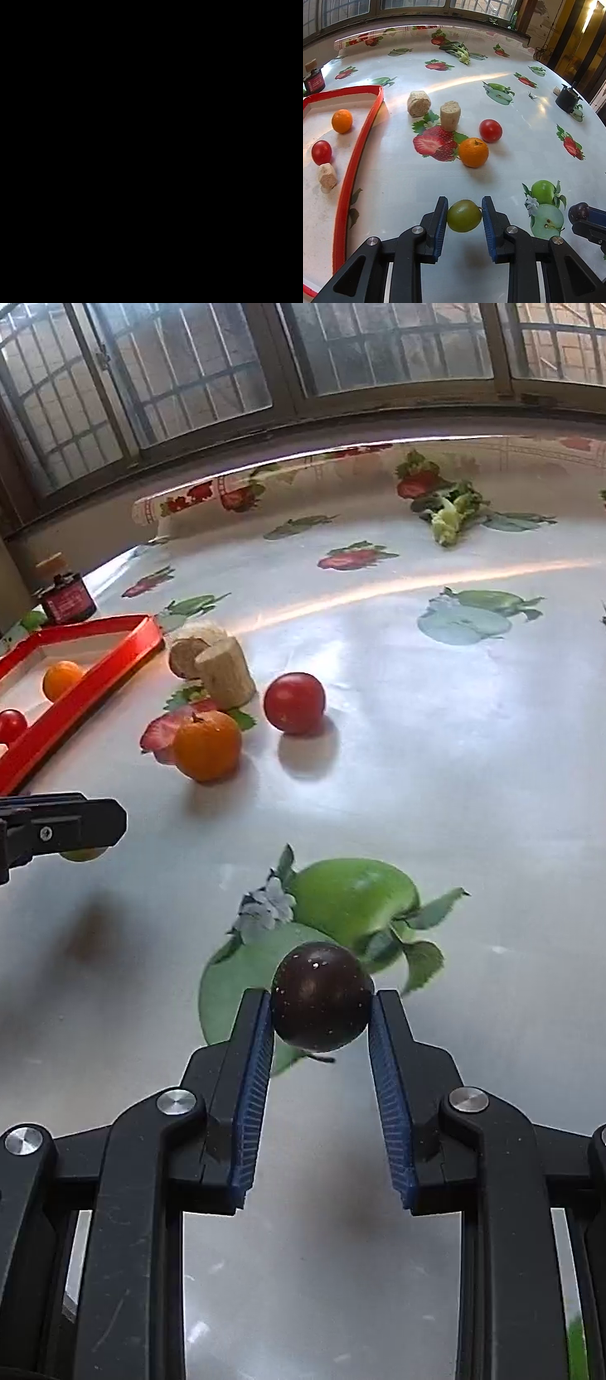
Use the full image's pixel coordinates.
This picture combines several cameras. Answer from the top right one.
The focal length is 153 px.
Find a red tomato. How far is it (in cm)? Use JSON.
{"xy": [490, 130], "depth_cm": 19.7}
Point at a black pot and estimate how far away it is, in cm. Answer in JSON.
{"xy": [568, 97], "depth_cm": 31.8}
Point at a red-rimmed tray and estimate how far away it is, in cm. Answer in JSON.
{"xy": [355, 152], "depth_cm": 13.6}
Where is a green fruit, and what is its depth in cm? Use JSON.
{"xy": [463, 216], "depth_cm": 10.9}
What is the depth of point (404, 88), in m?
0.252
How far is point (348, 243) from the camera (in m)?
0.104
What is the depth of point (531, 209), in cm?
16.7
